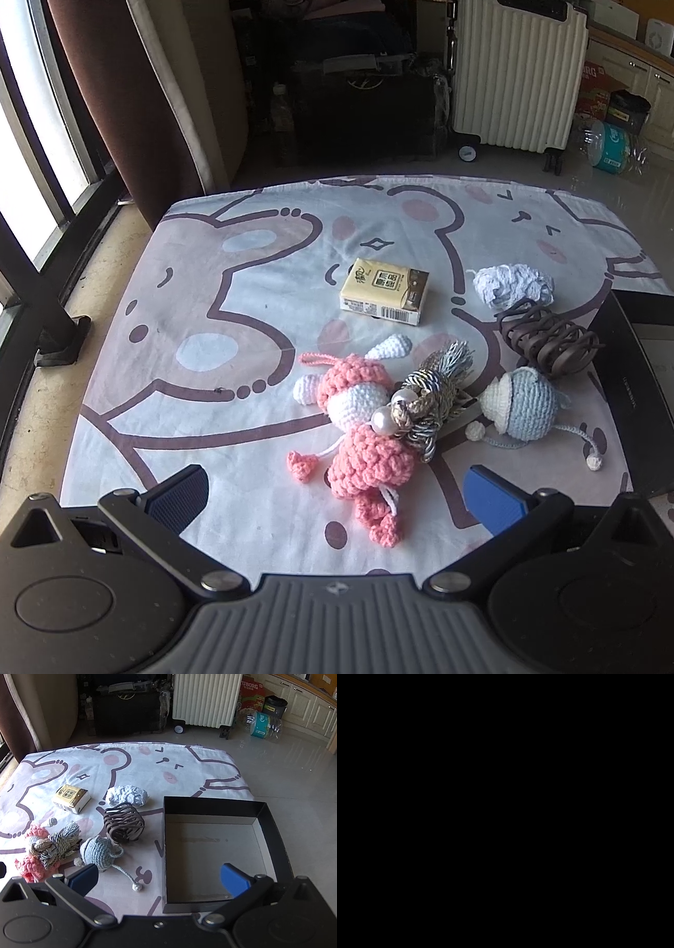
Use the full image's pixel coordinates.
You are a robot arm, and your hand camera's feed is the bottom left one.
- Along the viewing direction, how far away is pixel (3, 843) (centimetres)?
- Close to 29.4 centimetres.
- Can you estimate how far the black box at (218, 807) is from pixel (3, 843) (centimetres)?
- The distance is about 46.1 centimetres.
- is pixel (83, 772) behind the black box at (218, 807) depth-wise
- Yes.
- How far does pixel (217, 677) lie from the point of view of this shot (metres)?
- The depth is 0.756 metres.
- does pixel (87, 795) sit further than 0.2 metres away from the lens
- Yes.
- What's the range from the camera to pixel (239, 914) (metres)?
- The depth is 0.057 metres.
